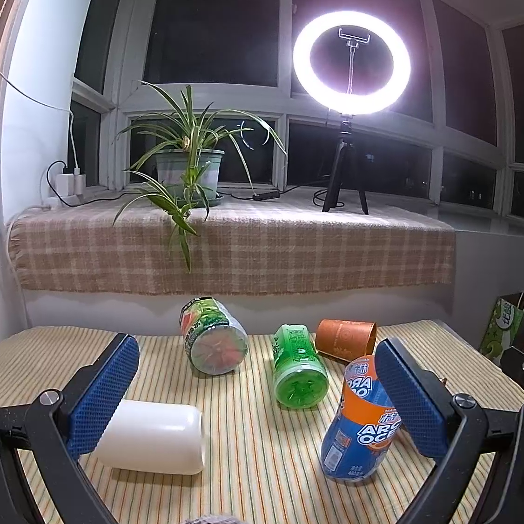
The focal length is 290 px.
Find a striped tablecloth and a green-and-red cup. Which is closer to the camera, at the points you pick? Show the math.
Striped tablecloth: pixel (253, 484), depth ~ 20.9 cm
Green-and-red cup: pixel (214, 342), depth ~ 35.0 cm
Compare the depths: 20.9 < 35.0
Answer: striped tablecloth
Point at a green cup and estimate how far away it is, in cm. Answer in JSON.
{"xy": [298, 366], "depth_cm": 30.4}
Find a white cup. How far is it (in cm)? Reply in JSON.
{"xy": [156, 438], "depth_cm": 19.4}
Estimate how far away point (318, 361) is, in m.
0.317
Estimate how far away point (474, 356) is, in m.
0.379
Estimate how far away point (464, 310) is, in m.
0.608
